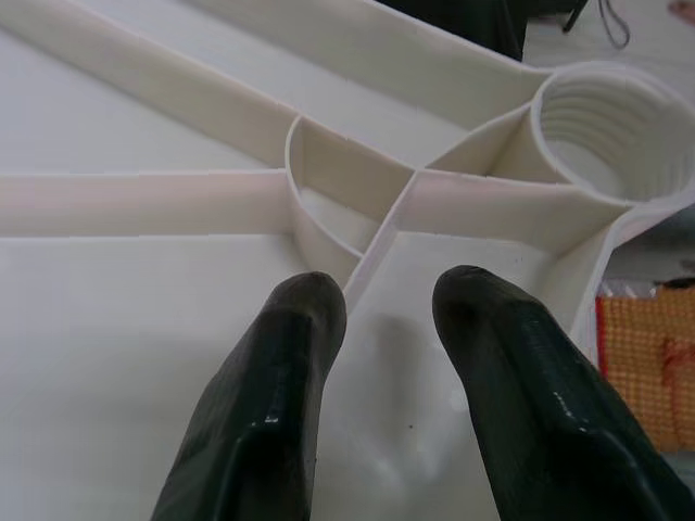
Determine the additional camera distance of point (24, 20) over point (205, 257). Give it in millimetres. Leave out the unit.

28

